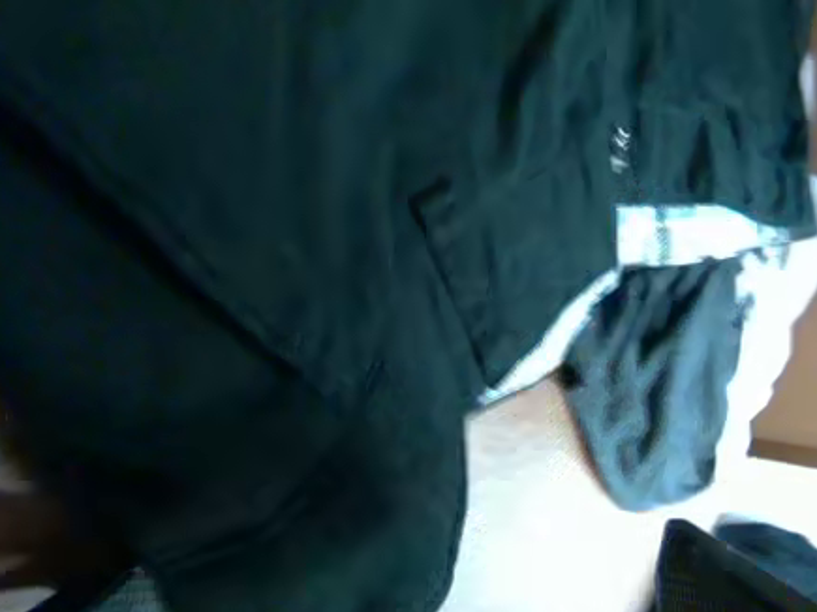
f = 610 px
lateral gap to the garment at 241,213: Left 3.1 cm.
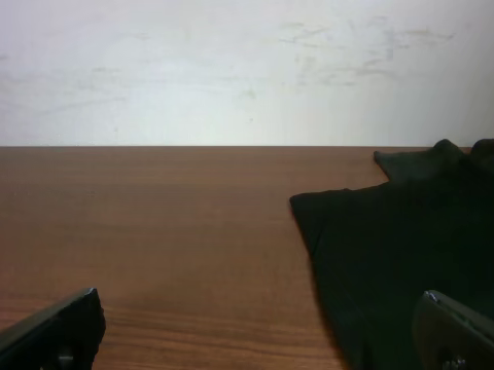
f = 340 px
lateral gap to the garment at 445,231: Right 21.5 cm.
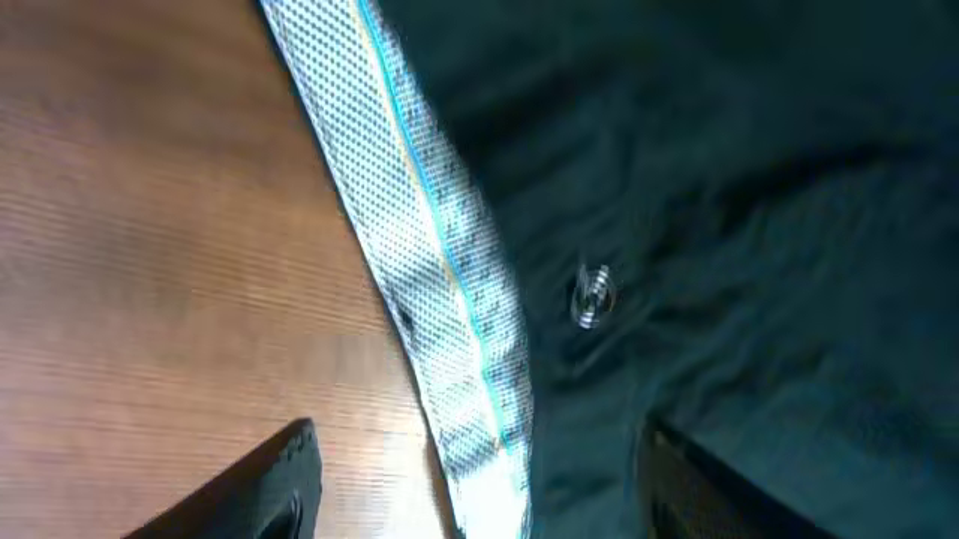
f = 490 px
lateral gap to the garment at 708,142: Right 7.7 cm.
